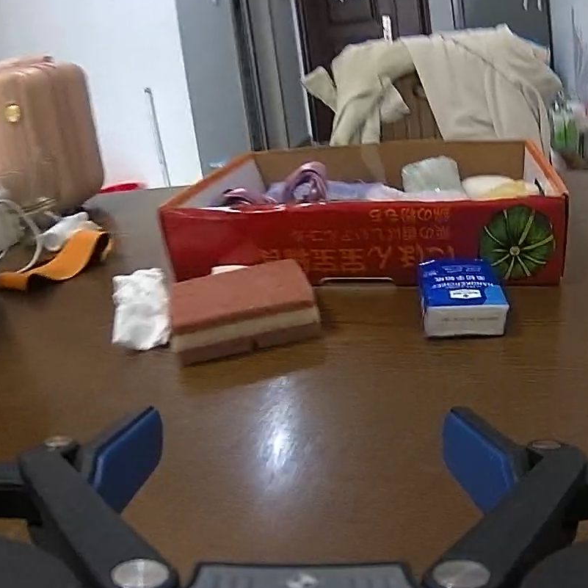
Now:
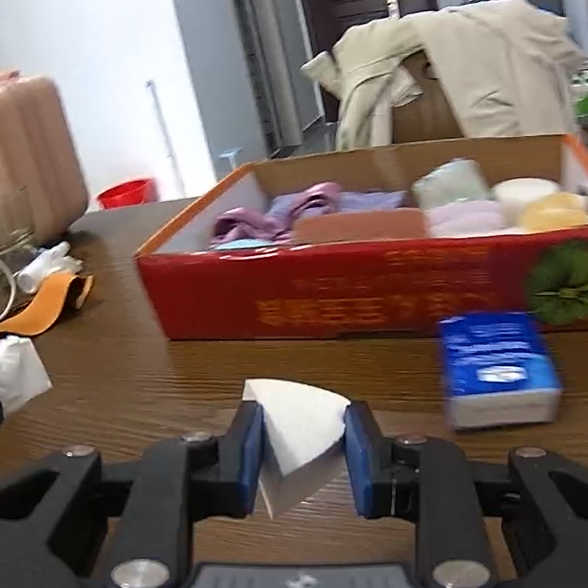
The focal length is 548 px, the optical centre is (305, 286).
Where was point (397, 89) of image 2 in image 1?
[387, 105]
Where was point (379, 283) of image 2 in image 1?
[369, 233]
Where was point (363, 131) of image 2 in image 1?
[353, 140]
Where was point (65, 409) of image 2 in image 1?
[98, 329]
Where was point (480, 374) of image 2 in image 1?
[447, 293]
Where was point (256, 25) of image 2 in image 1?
[253, 41]
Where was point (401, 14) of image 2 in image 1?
[395, 38]
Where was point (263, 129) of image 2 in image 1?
[253, 144]
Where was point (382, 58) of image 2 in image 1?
[375, 76]
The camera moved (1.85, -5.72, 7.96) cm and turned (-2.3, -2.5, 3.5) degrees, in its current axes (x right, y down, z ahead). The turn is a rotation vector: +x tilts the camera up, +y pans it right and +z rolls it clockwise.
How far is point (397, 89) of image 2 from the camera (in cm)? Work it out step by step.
Match in image 1: (387, 105)
Lens distortion: too large to triangulate
Depth ≈ 107.2 cm
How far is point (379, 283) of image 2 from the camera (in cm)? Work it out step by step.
Match in image 1: (369, 233)
Lens distortion: small
Without the rotation = (369, 233) rotated by (2.3, 2.5, -3.5) degrees = (390, 206)
Shift in y = 206 - 283 = -77 px
Pixels from centre = 206 - 286 = -80 px
Depth = (focal length * move down - pixels from centre * move ahead) / shift = (548 * (-5.72) - (-80) * 7.96) / (-77) = (-3134.56 - (-636.8)) / (-77) = -2497.76 / (-77) = 32.4 cm
